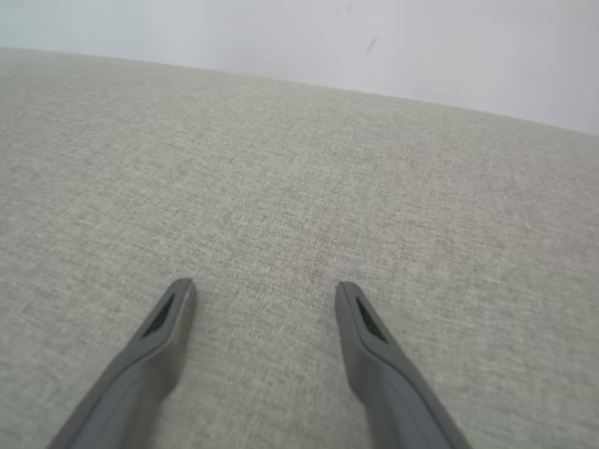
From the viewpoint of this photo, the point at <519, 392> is 8.5 cm away.
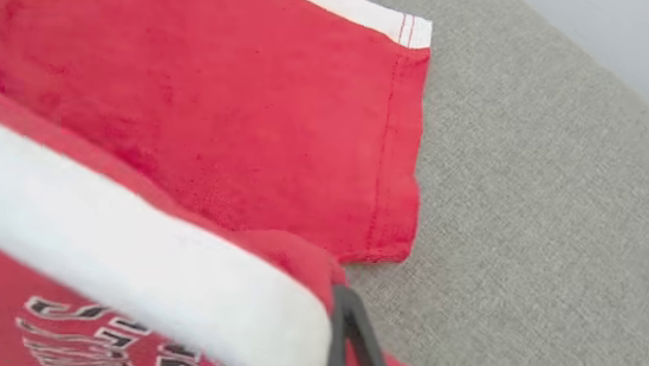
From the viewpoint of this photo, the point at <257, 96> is 25.7 cm away.
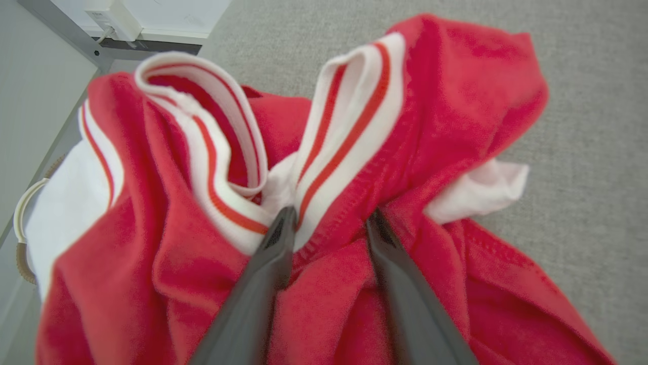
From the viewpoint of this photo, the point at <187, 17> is 64.1 cm away.
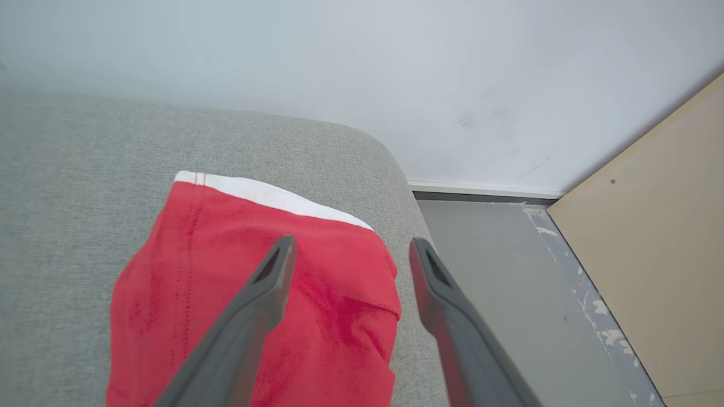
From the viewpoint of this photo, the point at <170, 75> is 40.2 cm away.
